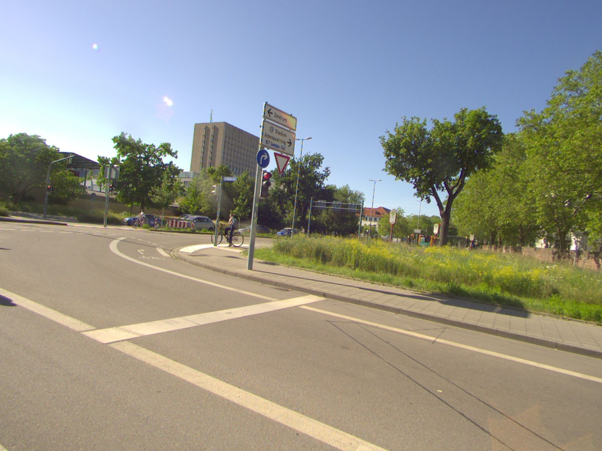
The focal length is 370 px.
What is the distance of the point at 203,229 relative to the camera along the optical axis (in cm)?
3522

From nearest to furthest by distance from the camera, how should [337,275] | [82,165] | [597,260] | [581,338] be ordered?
1. [581,338]
2. [337,275]
3. [597,260]
4. [82,165]

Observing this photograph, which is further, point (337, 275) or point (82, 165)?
point (82, 165)

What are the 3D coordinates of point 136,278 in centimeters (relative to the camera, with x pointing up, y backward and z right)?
(-124, -881, -395)

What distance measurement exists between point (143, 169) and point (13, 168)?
15.6m

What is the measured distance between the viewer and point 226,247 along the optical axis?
1904cm

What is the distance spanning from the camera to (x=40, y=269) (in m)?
8.31

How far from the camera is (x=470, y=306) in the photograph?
10031mm

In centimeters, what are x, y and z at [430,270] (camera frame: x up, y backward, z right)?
(-153, -1302, 451)

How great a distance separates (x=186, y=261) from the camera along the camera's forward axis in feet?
43.3

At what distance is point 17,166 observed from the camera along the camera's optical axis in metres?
36.0

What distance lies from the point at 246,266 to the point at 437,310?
6.52 meters

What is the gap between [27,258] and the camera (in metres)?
9.56

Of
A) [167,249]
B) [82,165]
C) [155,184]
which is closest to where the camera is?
[167,249]

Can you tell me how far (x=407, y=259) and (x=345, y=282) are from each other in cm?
506

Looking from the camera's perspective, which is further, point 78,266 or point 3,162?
point 3,162

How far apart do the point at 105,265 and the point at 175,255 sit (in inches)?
172

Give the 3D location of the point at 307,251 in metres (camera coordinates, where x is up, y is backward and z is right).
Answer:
(-1.02, -15.35, 0.27)

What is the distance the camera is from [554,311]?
9.78 metres

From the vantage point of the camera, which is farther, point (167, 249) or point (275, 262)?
point (167, 249)

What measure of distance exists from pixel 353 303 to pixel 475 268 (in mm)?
5339

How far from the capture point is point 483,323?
813 cm

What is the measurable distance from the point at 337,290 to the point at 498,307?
4362mm
